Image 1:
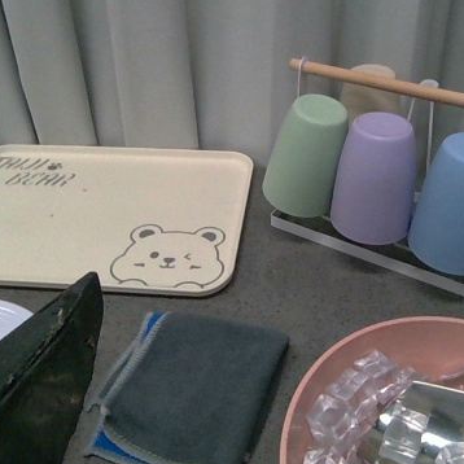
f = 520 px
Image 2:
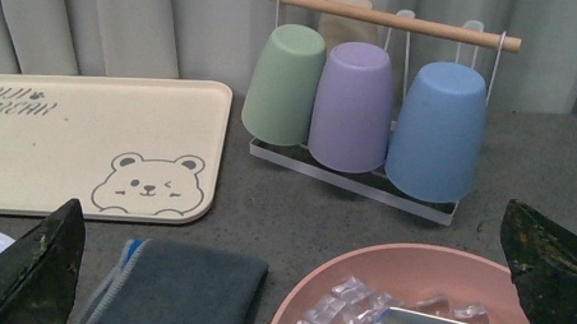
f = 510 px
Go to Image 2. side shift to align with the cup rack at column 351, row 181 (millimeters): right by 106
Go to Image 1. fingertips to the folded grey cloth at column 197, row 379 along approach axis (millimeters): 186
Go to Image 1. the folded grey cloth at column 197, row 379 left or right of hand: left
